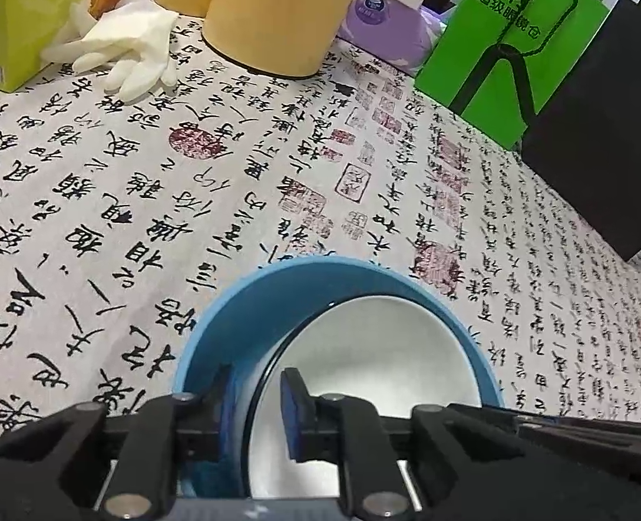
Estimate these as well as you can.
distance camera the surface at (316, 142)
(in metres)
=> 0.396 m
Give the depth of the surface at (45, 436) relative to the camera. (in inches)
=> 2.8 in
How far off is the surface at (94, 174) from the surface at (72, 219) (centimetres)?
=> 4.3 cm
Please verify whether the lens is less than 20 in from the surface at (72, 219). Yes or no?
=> yes
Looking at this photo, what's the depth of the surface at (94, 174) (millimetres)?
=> 265 mm
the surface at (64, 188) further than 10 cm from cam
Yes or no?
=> yes
